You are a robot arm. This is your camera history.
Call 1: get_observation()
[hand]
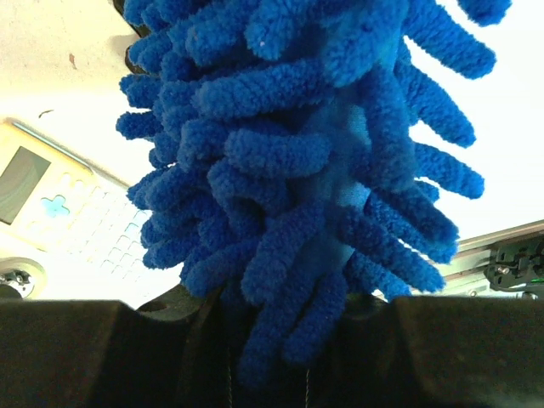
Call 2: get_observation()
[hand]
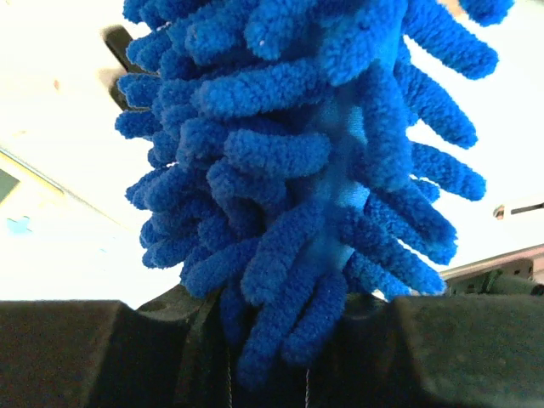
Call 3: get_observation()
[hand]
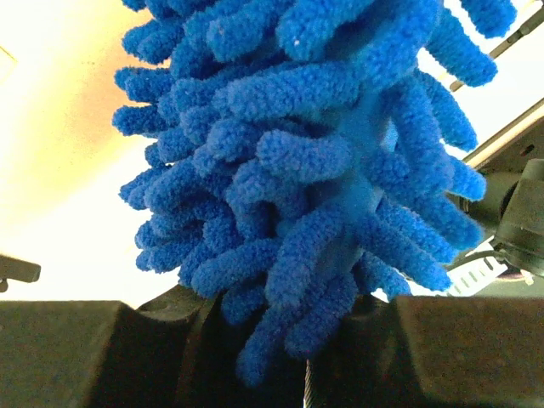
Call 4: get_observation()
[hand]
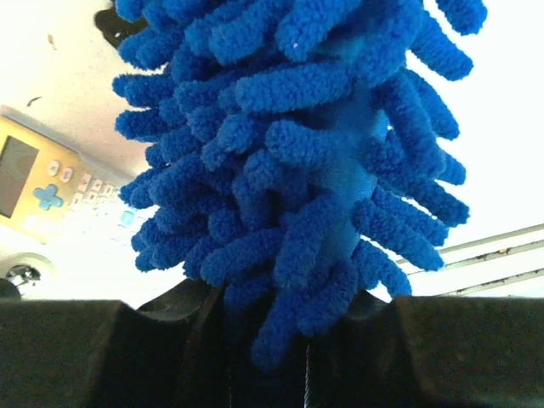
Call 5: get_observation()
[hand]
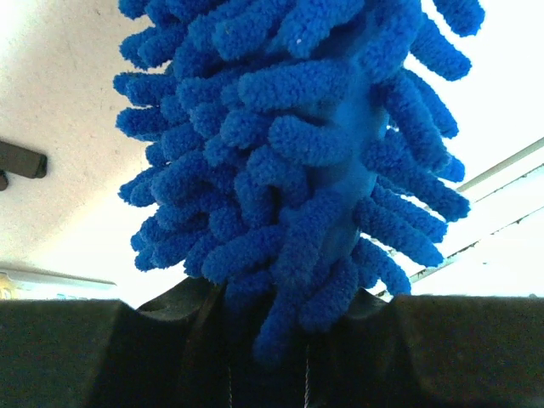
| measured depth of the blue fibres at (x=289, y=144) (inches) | 3 |
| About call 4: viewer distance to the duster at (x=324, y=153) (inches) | 3 |
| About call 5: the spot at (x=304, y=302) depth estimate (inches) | 3 |
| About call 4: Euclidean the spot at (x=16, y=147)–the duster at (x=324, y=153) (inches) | 10 |
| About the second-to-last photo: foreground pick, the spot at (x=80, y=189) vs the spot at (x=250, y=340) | spot at (x=250, y=340) |
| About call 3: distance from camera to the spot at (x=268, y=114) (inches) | 3 |
